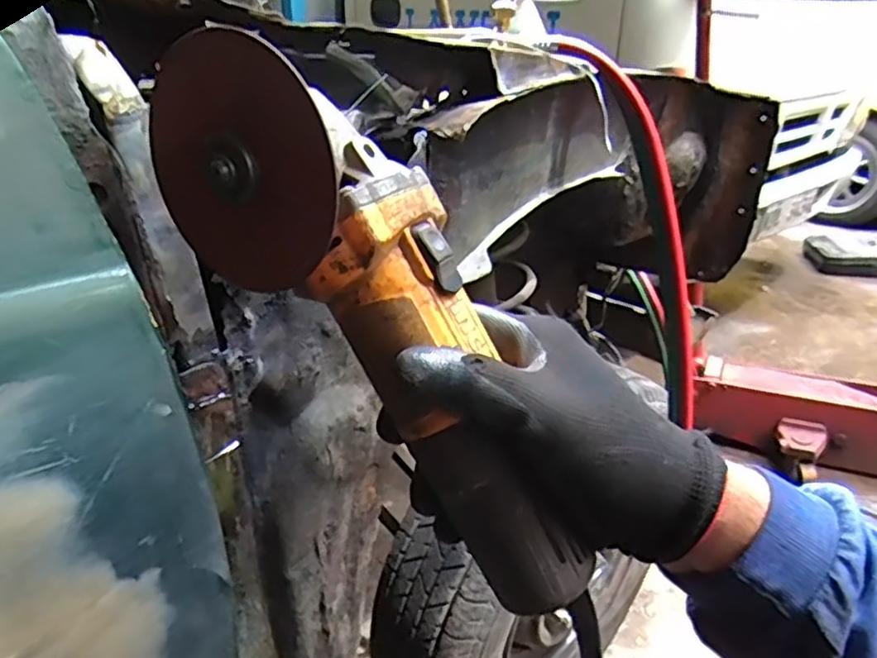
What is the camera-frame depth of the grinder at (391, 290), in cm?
30.1
